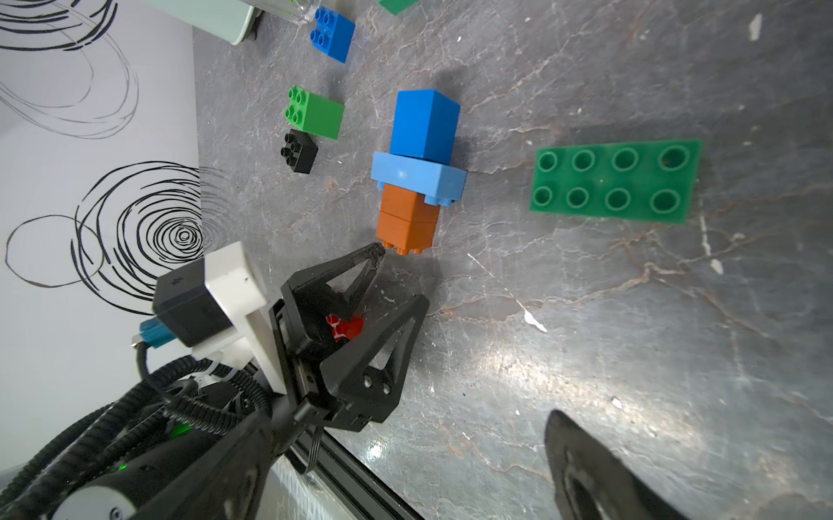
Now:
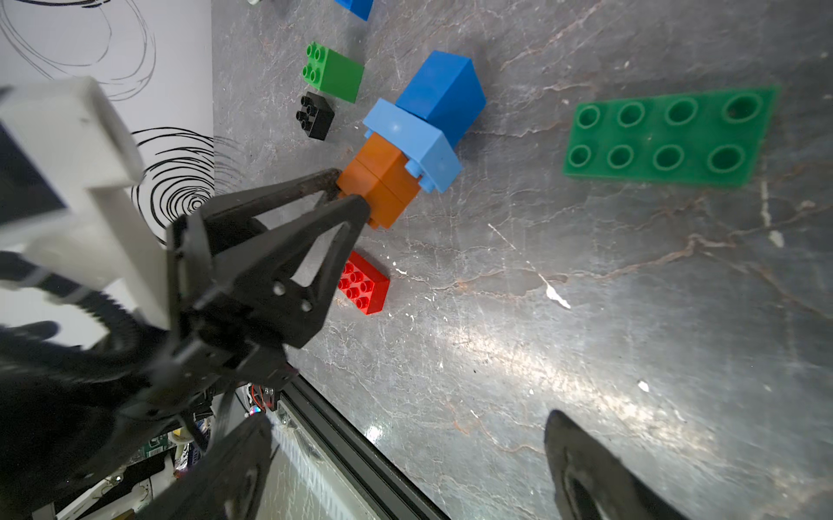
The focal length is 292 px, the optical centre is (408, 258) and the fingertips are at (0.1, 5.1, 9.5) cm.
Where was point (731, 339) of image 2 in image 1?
[687, 357]
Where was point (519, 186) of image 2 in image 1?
[494, 219]
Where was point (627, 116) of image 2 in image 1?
[580, 161]
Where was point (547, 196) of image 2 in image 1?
[519, 228]
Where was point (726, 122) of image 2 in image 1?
[662, 170]
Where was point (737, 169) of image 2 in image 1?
[674, 210]
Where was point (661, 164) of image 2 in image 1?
[612, 205]
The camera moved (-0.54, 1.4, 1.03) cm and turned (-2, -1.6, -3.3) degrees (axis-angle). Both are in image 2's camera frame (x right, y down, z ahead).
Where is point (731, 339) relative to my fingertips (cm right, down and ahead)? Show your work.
Match in image 1: (687, 357)
Lens distortion: small
Without the rotation = (687, 357) rotated by (2, 1.6, 3.3) degrees = (693, 365)
Disparity in x = 693 - 731 = -38 px
Pixels from centre = 693 - 408 = 285 px
Depth = (focal length * move right - pixels from centre * move ahead) / disparity = (292 * (-0.54) - 285 * 1.03) / (-38) = (-157.68 - 293.55) / (-38) = -451.23 / (-38) = 11.9 cm
Right of the camera: about 13.2 cm
Down from the camera: about 3.1 cm
From the fingertips = (right, down, depth) - fingertips = (13.2, 3.1, 11.9) - (0.1, 5.1, 9.5) = (13.1, -2.0, 2.4) cm
Is that point where the fingertips would close? no
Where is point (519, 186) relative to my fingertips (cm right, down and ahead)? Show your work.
Match in image 1: (494, 219)
Lens distortion: small, but non-square pixels can throw off triangulation
Depth by eye: about 18.0 cm
Right of the camera: about 6.9 cm
Down from the camera: about -4.1 cm
From the fingertips = (right, down, depth) - fingertips = (6.9, -4.1, 18.0) - (0.1, 5.1, 9.5) = (6.8, -9.2, 8.5) cm
Is that point where the fingertips would close? no
